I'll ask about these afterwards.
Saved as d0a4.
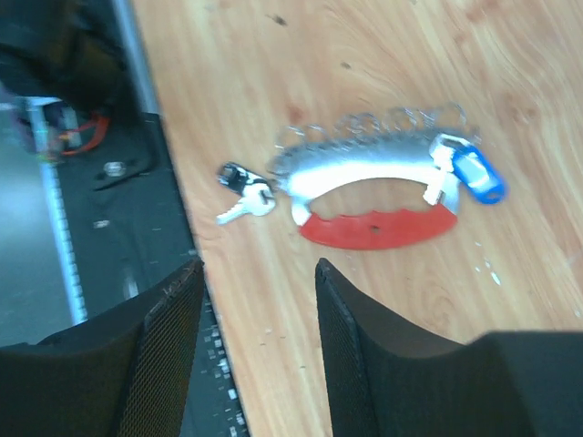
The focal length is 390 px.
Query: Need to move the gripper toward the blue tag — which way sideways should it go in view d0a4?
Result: right
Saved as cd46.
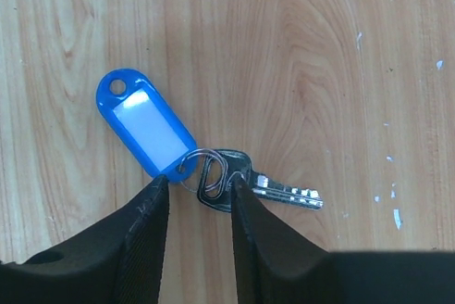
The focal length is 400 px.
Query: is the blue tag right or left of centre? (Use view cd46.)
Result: left
